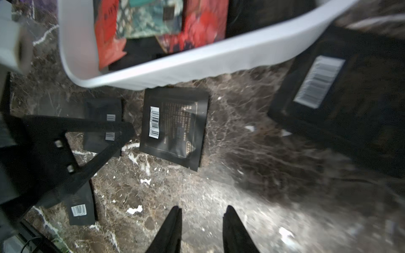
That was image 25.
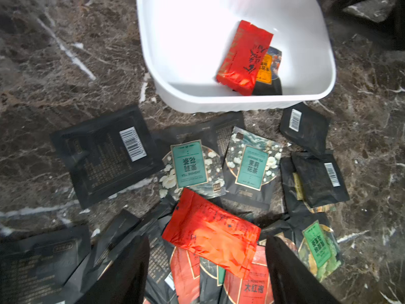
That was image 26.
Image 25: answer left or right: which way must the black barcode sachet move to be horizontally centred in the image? left
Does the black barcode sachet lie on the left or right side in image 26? left
